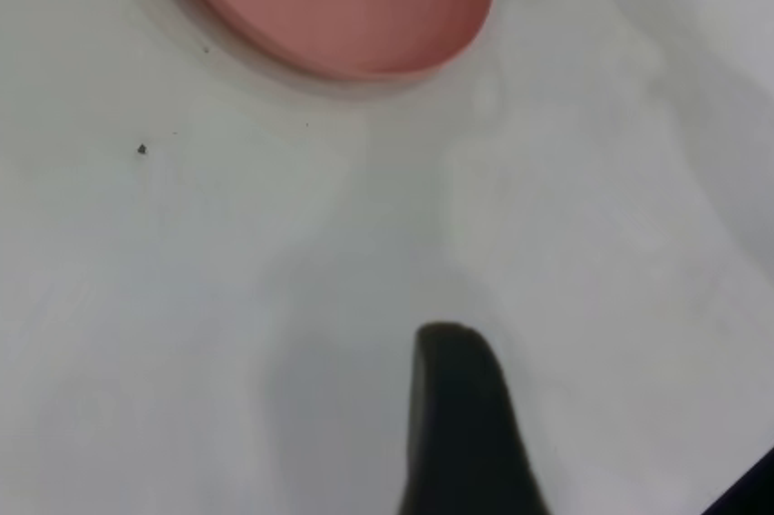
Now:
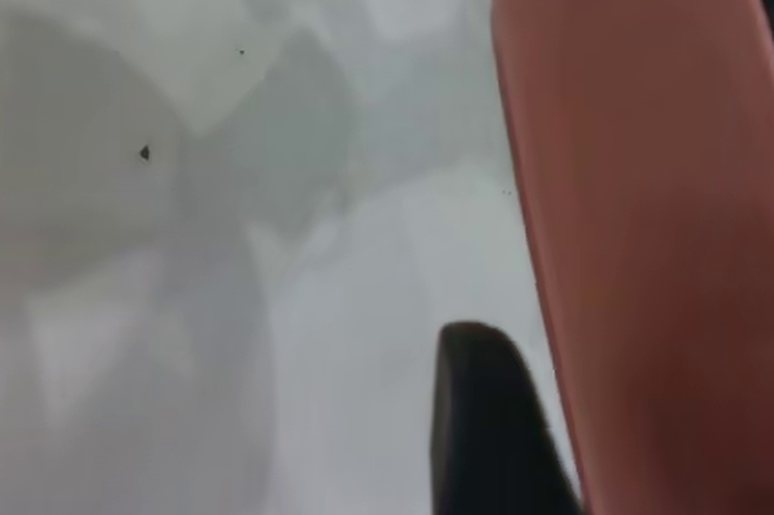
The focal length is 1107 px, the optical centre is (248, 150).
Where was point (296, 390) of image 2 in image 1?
[330, 291]
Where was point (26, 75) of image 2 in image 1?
[30, 126]
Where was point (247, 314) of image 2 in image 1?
[267, 245]
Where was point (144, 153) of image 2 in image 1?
[138, 149]
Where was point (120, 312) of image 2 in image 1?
[154, 270]
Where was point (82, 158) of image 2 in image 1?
[91, 170]
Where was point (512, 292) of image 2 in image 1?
[535, 164]
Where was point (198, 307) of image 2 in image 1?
[221, 250]
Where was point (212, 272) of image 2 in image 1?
[227, 222]
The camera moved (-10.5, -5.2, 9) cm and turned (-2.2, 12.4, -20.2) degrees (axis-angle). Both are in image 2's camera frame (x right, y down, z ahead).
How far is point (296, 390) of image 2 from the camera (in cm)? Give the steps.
Match in image 1: (330, 291)
Lens distortion: small
Corrected for the turn = (330, 291) rotated by (2.2, -12.4, 20.2) degrees = (47, 228)
Shift in x = 47 - 296 = -249 px
Pixels from centre = 47 - 248 = -201 px
Depth = (focal length × move right - pixels from centre × move ahead) / shift = (1107 × (-10.5) - (-201) × 9) / (-249) = (-11623.5 - (-1809)) / (-249) = -9814.5 / (-249) = 39.4 cm
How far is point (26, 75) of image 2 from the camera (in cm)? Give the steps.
Match in image 1: (30, 126)
Lens distortion: small
Corrected for the turn = (30, 126) rotated by (2.2, -12.4, 20.2) degrees = (-198, -42)
Shift in x = -198 - 26 = -224 px
Pixels from centre = -198 - 248 = -446 px
Depth = (focal length × move right - pixels from centre × move ahead) / shift = (1107 × (-10.5) - (-446) × 9) / (-224) = (-11623.5 - (-4014)) / (-224) = -7609.5 / (-224) = 34.0 cm
